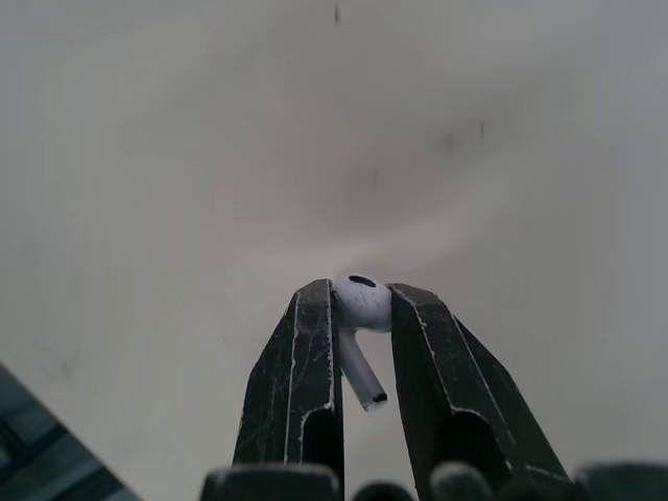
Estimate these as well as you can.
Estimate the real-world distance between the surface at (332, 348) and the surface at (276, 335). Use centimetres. 1.0cm.
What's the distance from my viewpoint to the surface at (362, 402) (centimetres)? 9.0cm.
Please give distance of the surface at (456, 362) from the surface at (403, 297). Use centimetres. 2.3cm.
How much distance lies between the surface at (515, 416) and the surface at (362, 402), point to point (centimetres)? 3.8cm.
